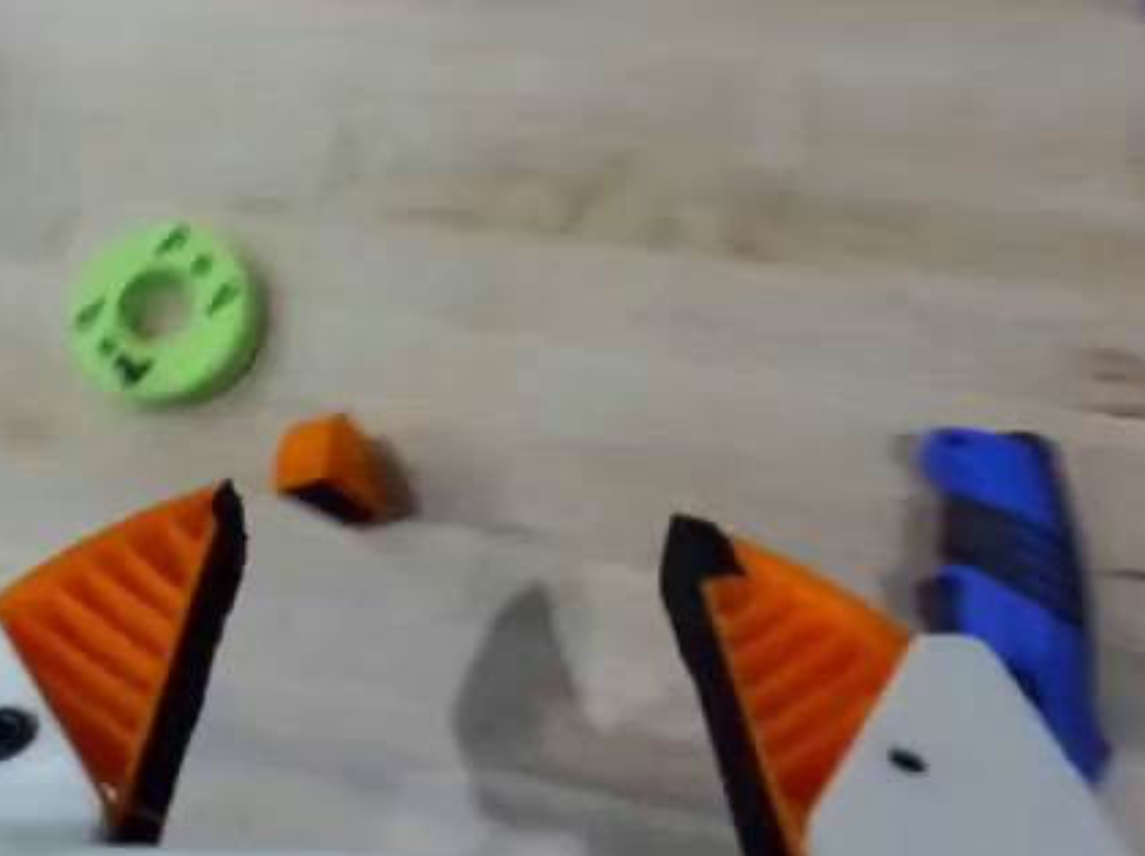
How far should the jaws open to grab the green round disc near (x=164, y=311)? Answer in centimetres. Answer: ~9.2cm.
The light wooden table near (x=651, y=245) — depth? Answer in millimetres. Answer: ~426mm.
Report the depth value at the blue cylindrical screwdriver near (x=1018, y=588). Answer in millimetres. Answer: ~333mm.
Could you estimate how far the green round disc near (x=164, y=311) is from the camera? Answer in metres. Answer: ~0.461m.
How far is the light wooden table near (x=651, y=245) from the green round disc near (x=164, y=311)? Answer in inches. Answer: ~8.7in.
